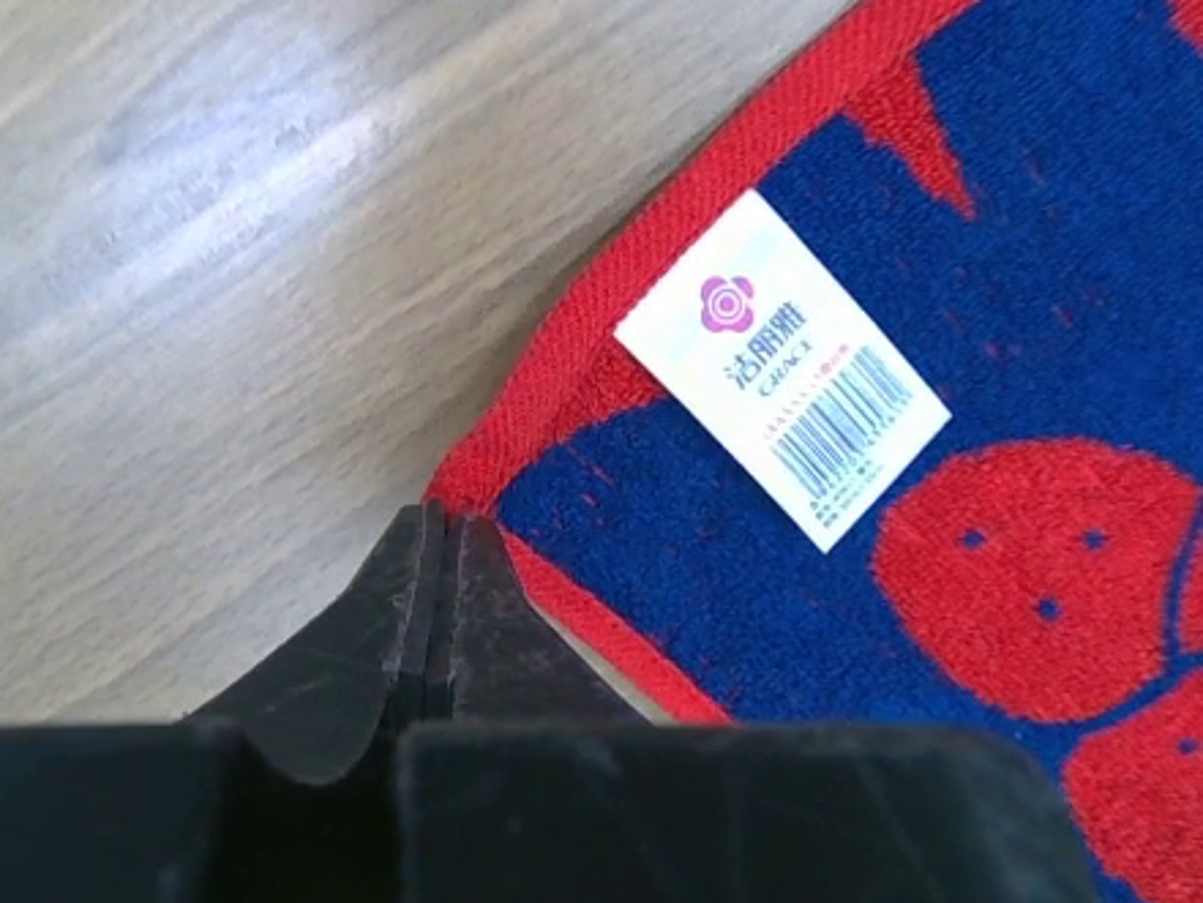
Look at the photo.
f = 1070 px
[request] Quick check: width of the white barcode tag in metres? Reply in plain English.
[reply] To grasp the white barcode tag, the gripper must open about 0.029 m.
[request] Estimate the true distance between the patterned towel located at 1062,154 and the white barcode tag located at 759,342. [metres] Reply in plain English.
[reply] Measured in 3D, the distance from the patterned towel located at 1062,154 to the white barcode tag located at 759,342 is 0.052 m.
